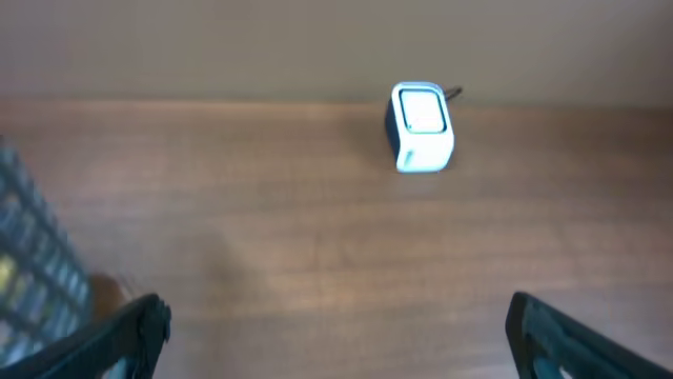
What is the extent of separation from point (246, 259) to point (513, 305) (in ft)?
1.259

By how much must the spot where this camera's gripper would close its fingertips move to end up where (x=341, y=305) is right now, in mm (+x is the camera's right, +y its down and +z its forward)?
(6, 106, 318)

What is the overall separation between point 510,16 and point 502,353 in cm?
51.1

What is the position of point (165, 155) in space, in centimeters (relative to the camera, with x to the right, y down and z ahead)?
(-26.3, -5.4, 52.2)

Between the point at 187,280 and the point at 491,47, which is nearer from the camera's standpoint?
the point at 187,280

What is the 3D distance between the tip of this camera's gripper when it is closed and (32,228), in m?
0.244

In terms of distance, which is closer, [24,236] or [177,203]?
[24,236]

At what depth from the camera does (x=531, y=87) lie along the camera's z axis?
68.5 cm

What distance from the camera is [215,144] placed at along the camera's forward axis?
1.791 ft

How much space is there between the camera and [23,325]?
0.733ft

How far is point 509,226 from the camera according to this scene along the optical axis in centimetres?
51.8

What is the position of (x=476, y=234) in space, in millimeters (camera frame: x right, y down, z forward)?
(206, 64, 502)

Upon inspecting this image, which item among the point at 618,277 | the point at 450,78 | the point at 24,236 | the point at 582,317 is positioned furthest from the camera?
the point at 450,78

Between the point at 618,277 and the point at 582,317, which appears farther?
the point at 618,277

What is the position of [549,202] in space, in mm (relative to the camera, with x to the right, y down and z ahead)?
(351, 20, 559)

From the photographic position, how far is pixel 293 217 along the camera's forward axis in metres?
0.481

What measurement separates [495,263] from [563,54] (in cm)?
43.4

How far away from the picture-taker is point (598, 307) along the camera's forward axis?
454 millimetres

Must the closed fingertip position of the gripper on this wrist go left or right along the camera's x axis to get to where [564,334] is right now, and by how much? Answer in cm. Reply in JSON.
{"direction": "right", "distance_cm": 4.9}

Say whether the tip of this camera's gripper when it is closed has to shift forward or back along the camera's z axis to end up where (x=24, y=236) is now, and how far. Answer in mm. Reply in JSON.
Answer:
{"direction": "forward", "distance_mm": 125}

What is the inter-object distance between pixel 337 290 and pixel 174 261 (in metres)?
0.205

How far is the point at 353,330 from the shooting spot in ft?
1.305

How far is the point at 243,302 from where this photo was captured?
0.401m

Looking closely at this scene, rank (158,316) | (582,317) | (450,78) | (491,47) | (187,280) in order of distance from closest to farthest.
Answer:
(158,316)
(187,280)
(582,317)
(491,47)
(450,78)

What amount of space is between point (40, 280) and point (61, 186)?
292 millimetres

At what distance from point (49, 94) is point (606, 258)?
0.917 meters

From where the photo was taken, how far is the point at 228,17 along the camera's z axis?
50.0 cm
